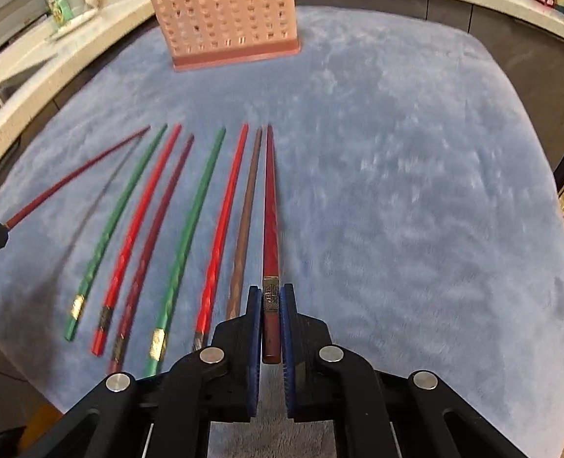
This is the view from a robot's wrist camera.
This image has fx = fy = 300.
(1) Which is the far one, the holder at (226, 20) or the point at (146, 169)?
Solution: The holder at (226, 20)
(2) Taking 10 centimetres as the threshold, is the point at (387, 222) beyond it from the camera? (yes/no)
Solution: Yes
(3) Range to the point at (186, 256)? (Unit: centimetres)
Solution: 21.9 centimetres
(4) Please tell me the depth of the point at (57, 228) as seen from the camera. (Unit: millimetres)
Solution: 251 millimetres
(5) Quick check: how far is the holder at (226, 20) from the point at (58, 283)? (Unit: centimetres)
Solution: 35.8 centimetres
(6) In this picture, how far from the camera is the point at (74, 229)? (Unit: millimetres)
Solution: 247 millimetres
